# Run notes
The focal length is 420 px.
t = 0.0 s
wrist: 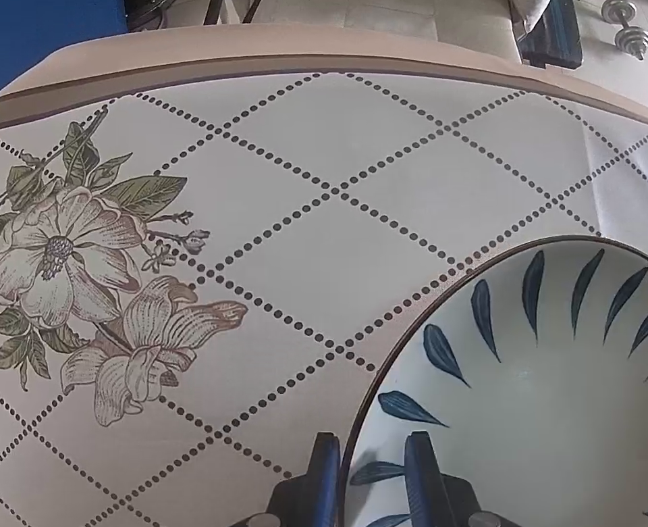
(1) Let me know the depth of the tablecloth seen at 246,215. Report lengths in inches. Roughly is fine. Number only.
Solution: 7
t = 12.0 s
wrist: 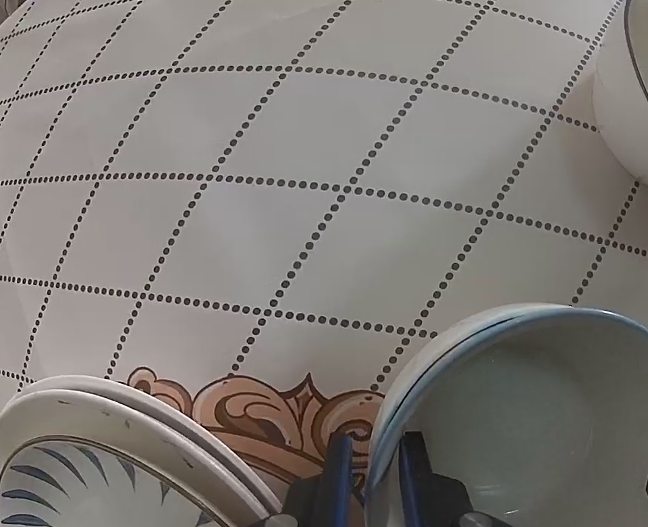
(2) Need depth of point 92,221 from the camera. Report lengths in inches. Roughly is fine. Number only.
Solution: 7
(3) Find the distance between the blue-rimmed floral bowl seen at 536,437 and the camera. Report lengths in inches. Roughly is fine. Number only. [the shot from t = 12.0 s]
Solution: 5
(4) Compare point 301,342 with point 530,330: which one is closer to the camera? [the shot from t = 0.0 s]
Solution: point 530,330
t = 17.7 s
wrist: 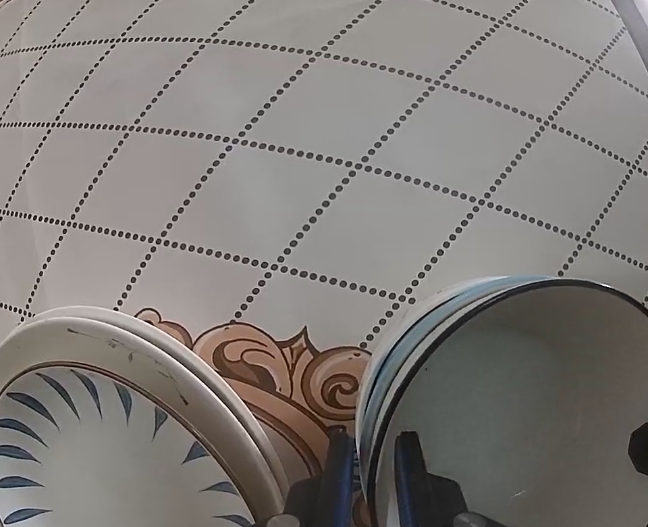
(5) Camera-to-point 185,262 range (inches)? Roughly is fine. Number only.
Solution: 8
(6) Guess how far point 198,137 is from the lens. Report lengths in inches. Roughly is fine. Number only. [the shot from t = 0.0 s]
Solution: 7
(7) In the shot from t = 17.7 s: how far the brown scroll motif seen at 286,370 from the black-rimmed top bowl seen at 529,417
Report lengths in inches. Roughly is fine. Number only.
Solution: 5
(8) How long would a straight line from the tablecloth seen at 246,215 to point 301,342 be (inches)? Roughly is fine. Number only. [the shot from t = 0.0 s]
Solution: 2
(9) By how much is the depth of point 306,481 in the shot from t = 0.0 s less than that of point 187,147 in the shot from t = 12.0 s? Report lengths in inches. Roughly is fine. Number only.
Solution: 4
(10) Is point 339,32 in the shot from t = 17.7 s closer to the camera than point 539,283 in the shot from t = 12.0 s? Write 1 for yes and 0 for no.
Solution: 0
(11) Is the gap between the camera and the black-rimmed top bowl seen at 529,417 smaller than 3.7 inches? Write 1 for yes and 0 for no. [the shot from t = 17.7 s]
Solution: 0
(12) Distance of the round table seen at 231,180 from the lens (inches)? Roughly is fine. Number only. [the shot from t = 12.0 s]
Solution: 7
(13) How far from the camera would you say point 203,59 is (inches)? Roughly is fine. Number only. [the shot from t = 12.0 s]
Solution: 7
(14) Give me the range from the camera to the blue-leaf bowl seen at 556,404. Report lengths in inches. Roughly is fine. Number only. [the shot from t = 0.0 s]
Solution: 6
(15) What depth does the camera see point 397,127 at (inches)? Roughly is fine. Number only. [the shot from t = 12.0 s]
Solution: 7
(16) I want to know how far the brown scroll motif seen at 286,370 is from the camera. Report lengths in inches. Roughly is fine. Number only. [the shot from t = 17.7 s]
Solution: 8
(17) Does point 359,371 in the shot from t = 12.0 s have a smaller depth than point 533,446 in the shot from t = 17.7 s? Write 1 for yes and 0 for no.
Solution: 0
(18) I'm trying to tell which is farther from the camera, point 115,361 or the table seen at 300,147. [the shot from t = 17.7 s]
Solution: table seen at 300,147
